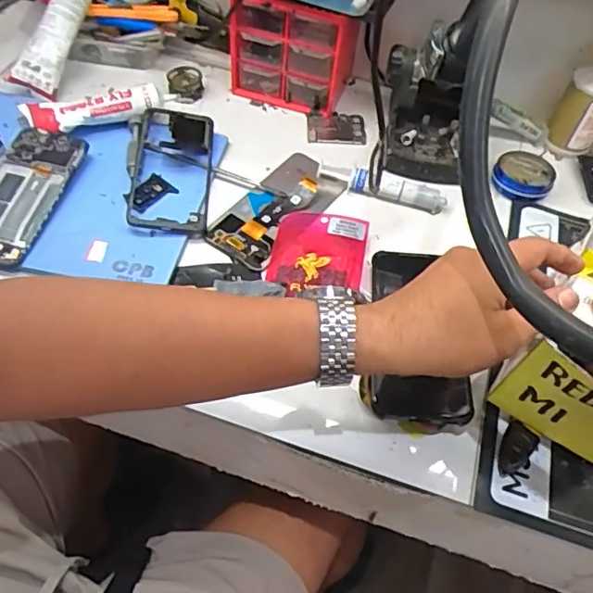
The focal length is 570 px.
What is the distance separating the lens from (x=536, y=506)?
0.413 metres

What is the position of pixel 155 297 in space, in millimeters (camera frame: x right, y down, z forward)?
(-84, 1, 339)

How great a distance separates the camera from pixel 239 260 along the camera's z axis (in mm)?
520

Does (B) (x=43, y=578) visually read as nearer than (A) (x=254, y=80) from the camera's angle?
Yes

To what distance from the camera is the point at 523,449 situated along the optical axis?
0.429 m

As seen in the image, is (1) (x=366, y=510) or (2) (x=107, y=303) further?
(1) (x=366, y=510)

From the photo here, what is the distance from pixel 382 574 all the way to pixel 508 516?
745 mm

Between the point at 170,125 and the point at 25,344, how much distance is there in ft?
1.165

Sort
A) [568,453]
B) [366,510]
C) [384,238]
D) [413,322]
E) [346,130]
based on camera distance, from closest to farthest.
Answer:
[413,322] → [568,453] → [366,510] → [384,238] → [346,130]

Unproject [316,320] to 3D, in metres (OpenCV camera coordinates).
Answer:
(0.012, 0.014, 0.338)

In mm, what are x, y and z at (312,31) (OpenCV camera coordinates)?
(19, -311, 667)

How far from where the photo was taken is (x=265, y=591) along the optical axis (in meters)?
0.548

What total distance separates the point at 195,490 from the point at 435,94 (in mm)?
820

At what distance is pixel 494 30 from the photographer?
1.001 ft

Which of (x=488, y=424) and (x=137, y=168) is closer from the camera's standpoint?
(x=488, y=424)

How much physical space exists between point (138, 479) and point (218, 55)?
76.9cm

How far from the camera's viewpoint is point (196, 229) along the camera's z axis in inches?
21.03

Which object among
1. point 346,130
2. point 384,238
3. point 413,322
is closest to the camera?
point 413,322

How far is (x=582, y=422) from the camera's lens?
389mm

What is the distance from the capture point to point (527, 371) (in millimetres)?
386

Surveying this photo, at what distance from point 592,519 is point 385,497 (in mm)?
148

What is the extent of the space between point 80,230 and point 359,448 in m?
0.320

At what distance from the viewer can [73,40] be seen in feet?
2.142
